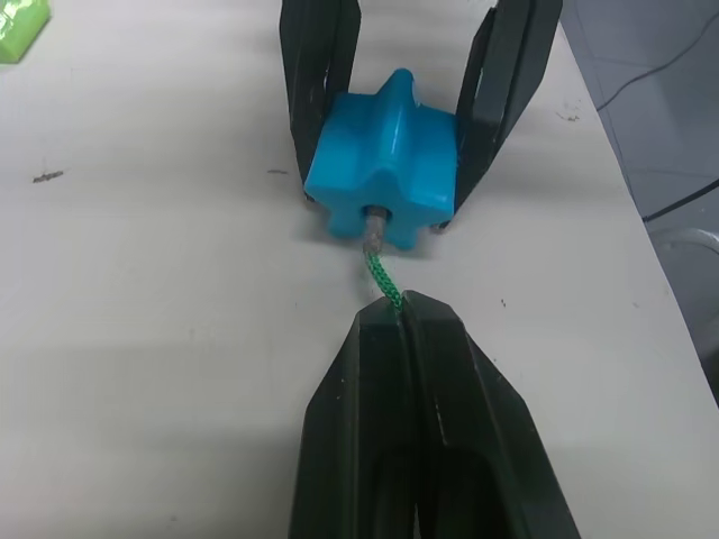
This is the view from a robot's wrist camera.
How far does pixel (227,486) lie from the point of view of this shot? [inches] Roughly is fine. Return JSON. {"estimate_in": 3}
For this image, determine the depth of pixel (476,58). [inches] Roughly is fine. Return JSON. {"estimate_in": 4}
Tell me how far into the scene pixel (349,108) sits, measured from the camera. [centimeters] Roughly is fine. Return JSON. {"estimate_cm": 11}
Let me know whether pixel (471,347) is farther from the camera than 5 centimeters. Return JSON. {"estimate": true}
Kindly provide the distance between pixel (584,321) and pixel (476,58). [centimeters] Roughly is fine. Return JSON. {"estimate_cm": 7}
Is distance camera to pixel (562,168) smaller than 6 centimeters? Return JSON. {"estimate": false}
